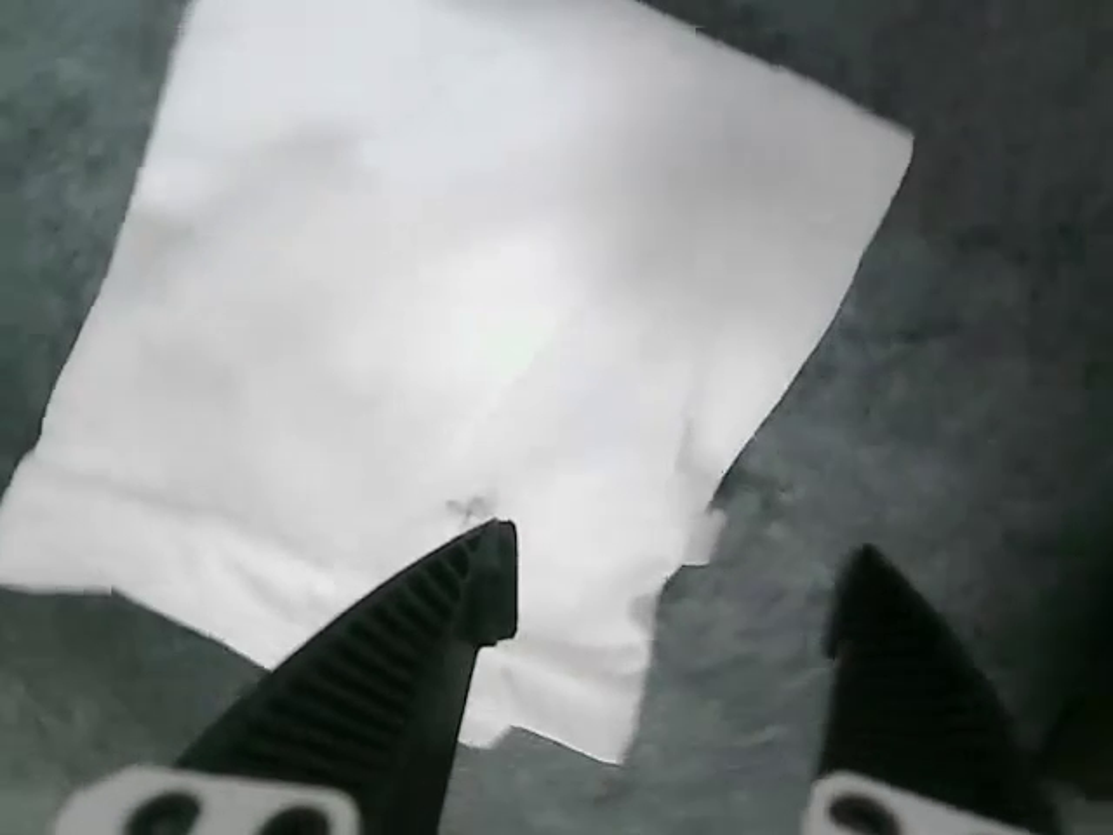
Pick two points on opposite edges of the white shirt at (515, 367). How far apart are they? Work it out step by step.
Actual span ≈ 16.1 cm
Edge pixels: (126, 220), (739, 453)
Apparent span = sqrt((739 - 126)^2 + (453 - 220)^2) = 656 px
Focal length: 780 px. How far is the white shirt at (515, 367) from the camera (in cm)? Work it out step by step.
Distance from the camera = focal length * actual span / apparent span = 780 * 16.1 / 656 = 19.1 cm
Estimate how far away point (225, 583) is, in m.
0.220
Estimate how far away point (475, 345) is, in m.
0.194
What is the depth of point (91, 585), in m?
0.223
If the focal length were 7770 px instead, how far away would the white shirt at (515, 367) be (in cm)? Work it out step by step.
Distance from the camera = focal length * actual span / apparent span = 7770 * 16.1 / 656 = 190.7 cm
